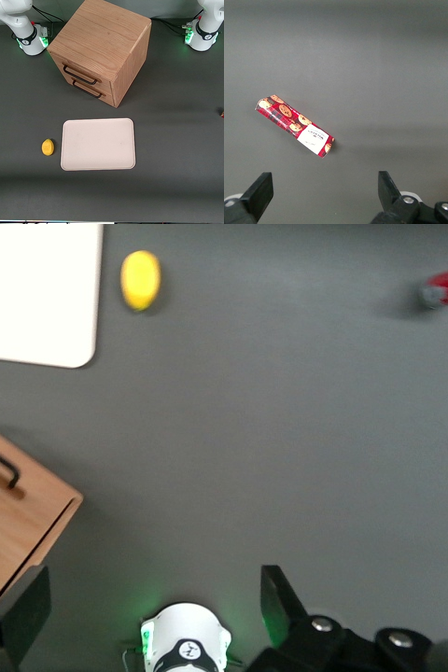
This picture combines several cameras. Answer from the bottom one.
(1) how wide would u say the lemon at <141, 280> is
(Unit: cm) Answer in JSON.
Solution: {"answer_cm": 6}
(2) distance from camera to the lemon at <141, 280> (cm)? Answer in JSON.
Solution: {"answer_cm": 55}
